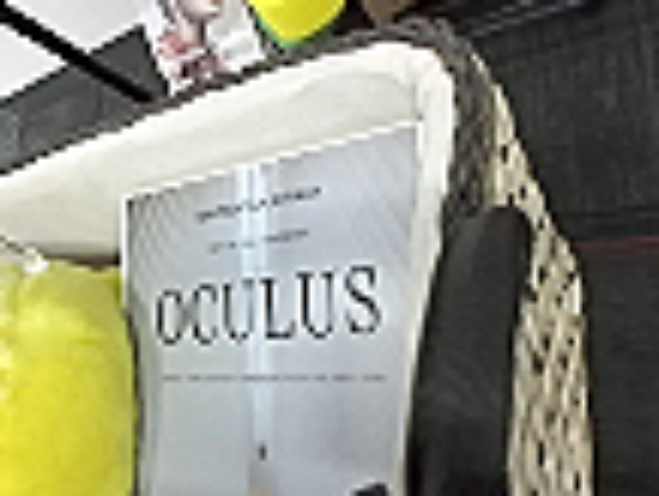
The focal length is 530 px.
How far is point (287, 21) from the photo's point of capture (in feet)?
2.133

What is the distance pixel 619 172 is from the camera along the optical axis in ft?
2.280

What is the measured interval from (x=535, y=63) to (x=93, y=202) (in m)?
0.702

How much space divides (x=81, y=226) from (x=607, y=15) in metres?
0.765

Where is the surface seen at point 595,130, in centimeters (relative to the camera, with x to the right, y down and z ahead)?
(35.9, -15.9, 72.6)

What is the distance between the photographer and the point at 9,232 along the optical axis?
13.66 inches

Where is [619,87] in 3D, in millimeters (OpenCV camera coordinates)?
(390, -215, 726)

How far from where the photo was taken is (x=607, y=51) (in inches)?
29.47

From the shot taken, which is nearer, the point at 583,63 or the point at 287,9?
the point at 287,9

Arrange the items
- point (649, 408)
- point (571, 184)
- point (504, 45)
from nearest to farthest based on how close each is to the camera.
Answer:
point (649, 408) < point (571, 184) < point (504, 45)

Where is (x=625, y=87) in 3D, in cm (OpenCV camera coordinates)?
(39.6, -21.4, 72.2)

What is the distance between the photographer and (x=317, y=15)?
64.6 centimetres

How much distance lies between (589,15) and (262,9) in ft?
1.558

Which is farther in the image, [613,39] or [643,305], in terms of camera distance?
[613,39]

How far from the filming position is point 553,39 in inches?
31.33

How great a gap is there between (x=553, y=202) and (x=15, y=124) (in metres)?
1.649

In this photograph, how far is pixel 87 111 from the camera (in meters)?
1.475

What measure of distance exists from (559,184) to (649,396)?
0.947 feet

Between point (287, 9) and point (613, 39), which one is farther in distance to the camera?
point (613, 39)

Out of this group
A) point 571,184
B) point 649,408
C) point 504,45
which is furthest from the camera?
point 504,45

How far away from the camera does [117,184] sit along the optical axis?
12.23 inches

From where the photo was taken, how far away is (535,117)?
77.7cm

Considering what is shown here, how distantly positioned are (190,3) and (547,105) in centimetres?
52.8
